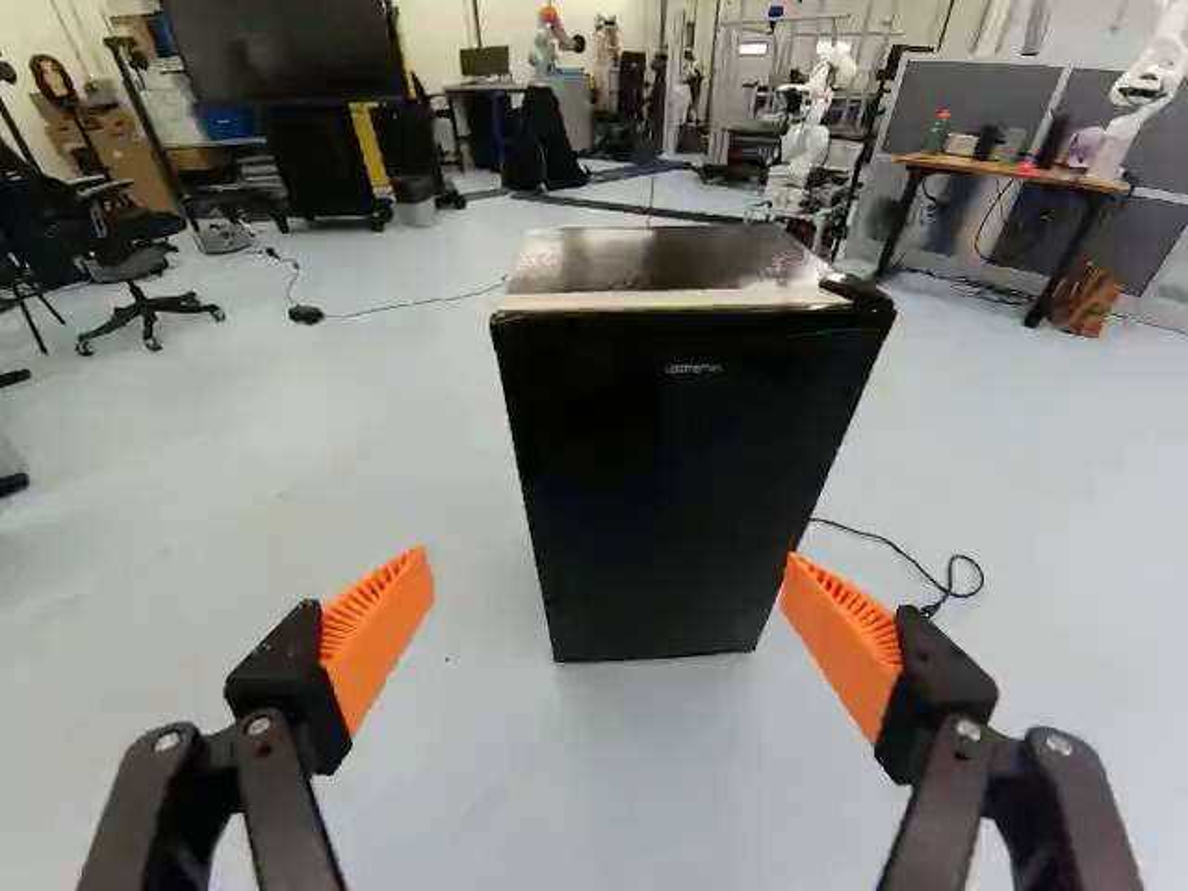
Prompt: Along its longest axis, how long is the small black fridge (feet)?
Response: 2.9ft

Prompt: how wide the small black fridge is (feet)?
Response: 1.5ft

Prompt: Distance of the large screen relative to the small black fridge (feet)?
Response: 14.5ft

Prompt: Work out how far the large screen is from the camera's viewpoint. I need it in feet.
Response: 9.8ft

Prompt: depth from camera for the office chair
I need it in feet.
Response: 6.8ft

